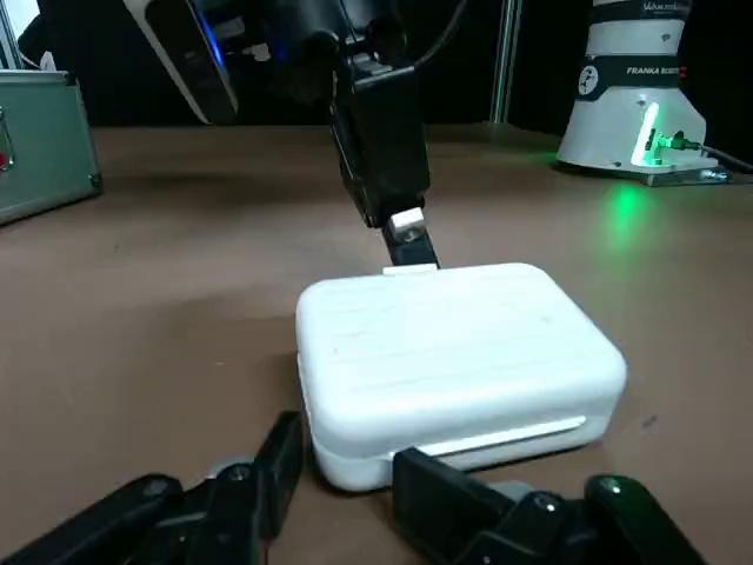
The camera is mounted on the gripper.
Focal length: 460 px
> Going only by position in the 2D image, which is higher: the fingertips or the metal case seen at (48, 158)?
In the 2D image, the metal case seen at (48, 158) appears higher than the fingertips.
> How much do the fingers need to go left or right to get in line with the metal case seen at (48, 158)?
Laterally, the metal case seen at (48, 158) lies away from the gripper tips by 30.0 centimeters to the left.
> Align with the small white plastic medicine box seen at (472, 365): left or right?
To grasp the small white plastic medicine box seen at (472, 365), the jaws have to slide right.
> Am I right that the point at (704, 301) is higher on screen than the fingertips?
Yes.
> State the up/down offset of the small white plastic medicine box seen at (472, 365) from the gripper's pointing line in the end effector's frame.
In the tool frame, the up-or-down offset from the tool line to the small white plastic medicine box seen at (472, 365) is 2.8 centimeters up.
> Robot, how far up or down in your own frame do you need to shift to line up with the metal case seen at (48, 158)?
To line the gripper up with the metal case seen at (48, 158) in its own frame, it must move 13.7 centimeters up.
